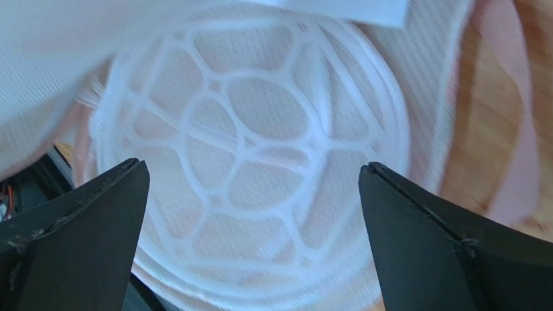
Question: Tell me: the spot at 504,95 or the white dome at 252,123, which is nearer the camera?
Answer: The spot at 504,95

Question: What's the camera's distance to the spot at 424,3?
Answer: 6.9 inches

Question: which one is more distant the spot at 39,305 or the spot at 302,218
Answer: The spot at 302,218

